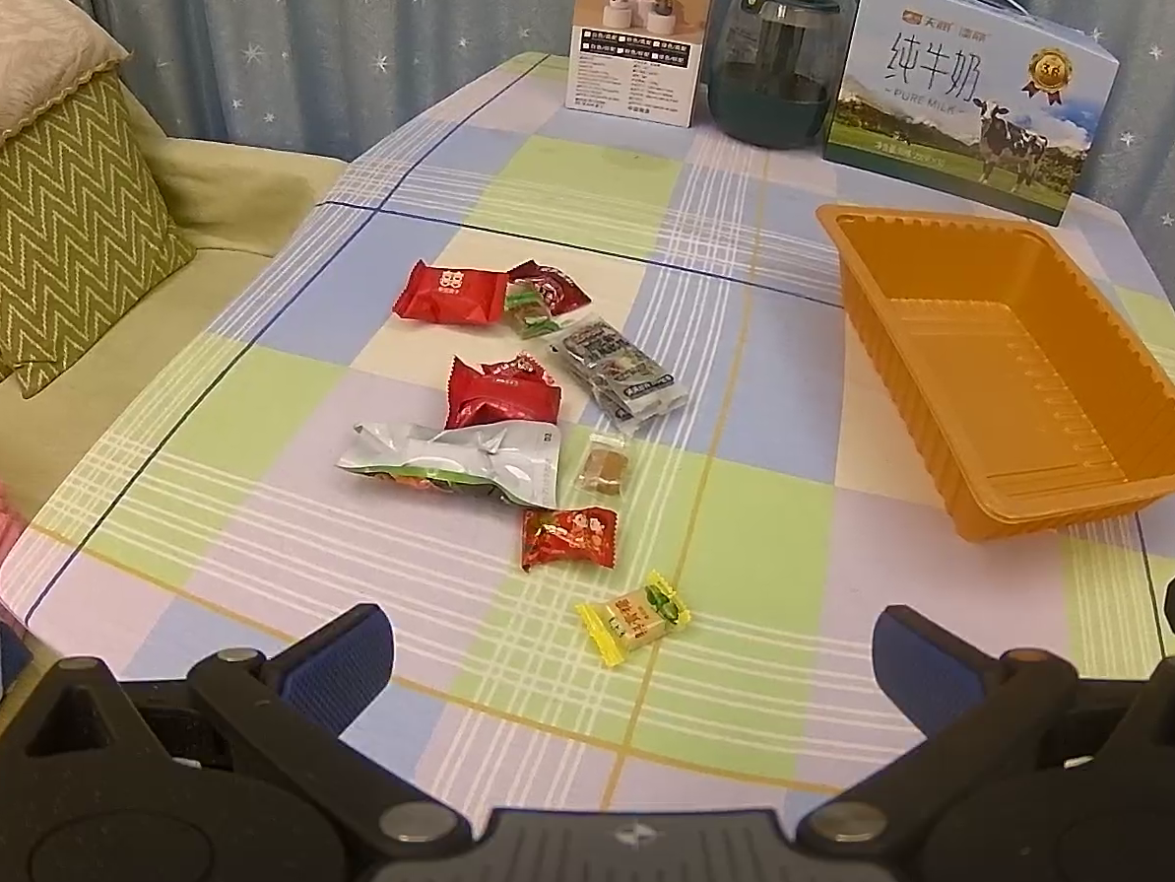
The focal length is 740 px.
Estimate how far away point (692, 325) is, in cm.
48.5
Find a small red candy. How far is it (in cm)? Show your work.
Position in the image: (567, 539)
Edge pixels: (522, 539), (617, 537)
Span in pixels = √((617 − 522)² + (539 − 537)²) = 95 px
Actual span ≈ 4.5 cm
Depth = focal length × actual span ÷ span in pixels = 740 × 4.5 ÷ 95 = 35.1 cm
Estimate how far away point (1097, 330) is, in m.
0.455
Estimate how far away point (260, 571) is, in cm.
32.1
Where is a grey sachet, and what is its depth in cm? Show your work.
Position in the image: (621, 373)
Edge pixels: (593, 397), (641, 349)
Span in pixels = √((641 − 593)² + (397 − 349)²) = 68 px
Actual span ≈ 4.1 cm
Depth = focal length × actual span ÷ span in pixels = 740 × 4.1 ÷ 68 = 44.6 cm
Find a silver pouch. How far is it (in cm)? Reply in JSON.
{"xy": [454, 462], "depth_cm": 35.3}
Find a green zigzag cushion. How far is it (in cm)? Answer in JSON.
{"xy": [43, 234], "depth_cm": 75.7}
